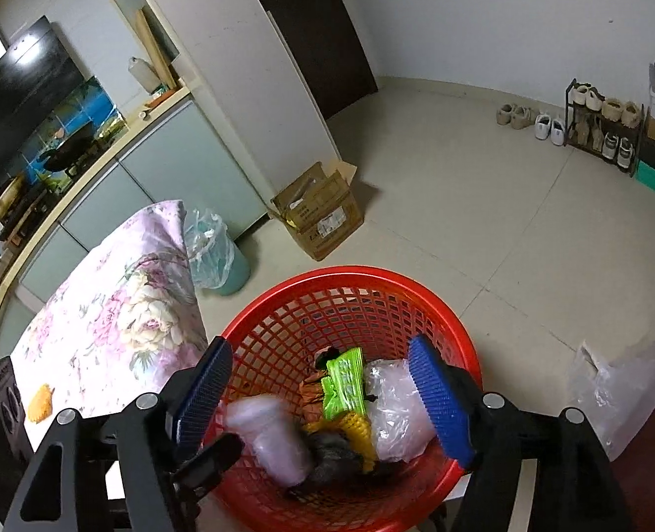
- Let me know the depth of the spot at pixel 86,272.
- ~43.1 cm
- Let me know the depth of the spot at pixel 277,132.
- ~100.5 cm
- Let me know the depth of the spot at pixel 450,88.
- ~164.4 cm
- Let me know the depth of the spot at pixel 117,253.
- ~41.4 cm
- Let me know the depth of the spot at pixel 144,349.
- ~25.0 cm
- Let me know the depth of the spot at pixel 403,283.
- ~20.9 cm
